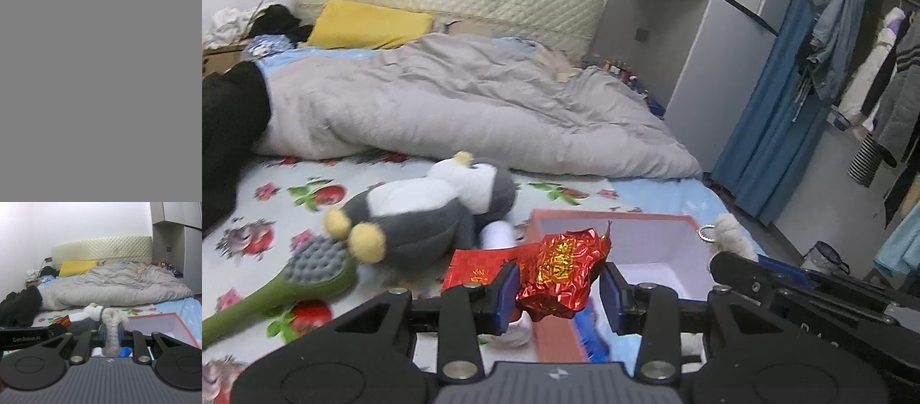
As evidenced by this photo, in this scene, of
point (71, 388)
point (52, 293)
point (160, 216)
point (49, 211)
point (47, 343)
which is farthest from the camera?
point (49, 211)

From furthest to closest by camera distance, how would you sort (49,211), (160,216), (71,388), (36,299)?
(49,211) > (160,216) > (36,299) > (71,388)

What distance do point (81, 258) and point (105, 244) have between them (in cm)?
48.7

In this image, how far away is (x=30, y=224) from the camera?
5.088ft

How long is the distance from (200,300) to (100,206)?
250.9 centimetres

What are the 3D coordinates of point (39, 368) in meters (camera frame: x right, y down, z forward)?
(-0.033, 0.034, 0.046)

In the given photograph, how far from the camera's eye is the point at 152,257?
5.809 ft

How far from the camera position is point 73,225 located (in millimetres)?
1672

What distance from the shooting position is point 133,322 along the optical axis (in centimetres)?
48.0

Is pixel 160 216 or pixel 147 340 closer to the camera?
pixel 147 340

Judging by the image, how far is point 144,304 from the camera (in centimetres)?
74.2

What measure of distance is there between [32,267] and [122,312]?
203.7 cm

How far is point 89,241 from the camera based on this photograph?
5.720 feet

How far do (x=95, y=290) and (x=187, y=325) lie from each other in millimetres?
630

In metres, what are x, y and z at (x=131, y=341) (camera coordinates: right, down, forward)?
(0.025, 0.033, 0.092)

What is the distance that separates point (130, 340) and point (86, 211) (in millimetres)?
2210

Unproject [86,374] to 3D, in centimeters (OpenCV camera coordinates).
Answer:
(-0.8, 3.4, 4.7)

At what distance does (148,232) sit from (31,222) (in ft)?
7.53

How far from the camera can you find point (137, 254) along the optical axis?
1.75 m

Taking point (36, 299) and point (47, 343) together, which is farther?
point (36, 299)

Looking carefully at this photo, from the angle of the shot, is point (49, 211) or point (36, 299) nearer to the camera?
point (36, 299)

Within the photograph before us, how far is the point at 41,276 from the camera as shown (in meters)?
1.78

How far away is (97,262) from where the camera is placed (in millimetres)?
1826
